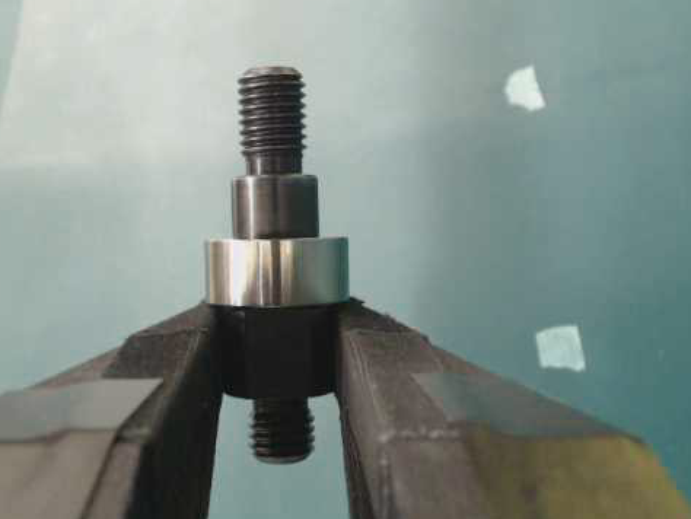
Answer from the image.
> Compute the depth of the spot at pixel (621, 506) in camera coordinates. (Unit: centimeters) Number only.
7.1
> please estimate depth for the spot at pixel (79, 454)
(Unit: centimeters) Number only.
7.6
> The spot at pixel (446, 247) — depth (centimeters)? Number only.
27.8
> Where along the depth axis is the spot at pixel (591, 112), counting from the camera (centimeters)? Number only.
29.1
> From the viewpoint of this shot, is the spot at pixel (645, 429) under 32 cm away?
Yes
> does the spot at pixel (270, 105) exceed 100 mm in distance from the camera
Yes
